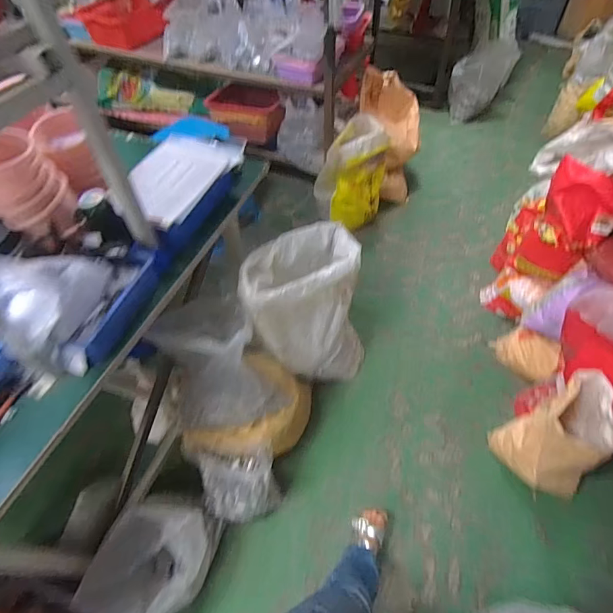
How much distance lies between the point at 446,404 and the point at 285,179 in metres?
1.376

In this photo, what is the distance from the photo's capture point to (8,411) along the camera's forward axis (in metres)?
0.725

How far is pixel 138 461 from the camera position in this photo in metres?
1.203

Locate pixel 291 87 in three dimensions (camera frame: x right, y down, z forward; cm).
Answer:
(-6.6, -96.4, 179.7)

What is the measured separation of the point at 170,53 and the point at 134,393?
1530mm

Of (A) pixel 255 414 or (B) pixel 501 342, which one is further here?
(B) pixel 501 342

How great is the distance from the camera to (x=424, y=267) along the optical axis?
1912 millimetres

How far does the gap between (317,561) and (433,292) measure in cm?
118.4

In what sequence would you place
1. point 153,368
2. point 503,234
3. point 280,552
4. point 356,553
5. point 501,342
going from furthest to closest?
point 503,234 → point 501,342 → point 153,368 → point 280,552 → point 356,553

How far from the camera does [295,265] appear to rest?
126.9 cm

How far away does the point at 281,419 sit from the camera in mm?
1201

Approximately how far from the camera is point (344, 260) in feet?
3.894

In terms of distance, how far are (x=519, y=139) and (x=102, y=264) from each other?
8.420 ft

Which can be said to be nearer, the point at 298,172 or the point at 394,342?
the point at 394,342

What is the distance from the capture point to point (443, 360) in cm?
158.2

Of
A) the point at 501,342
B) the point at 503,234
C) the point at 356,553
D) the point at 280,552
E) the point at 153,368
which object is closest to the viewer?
the point at 356,553

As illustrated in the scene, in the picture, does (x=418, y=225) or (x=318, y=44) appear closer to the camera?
(x=318, y=44)

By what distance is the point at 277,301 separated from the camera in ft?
3.554

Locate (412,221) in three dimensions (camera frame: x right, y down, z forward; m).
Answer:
(0.560, -0.443, 2.102)

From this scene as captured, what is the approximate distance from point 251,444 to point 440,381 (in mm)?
775

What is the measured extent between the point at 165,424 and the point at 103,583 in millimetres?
445

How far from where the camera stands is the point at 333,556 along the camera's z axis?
3.820ft

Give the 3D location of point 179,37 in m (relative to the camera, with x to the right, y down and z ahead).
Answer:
(-0.562, -1.195, 1.824)
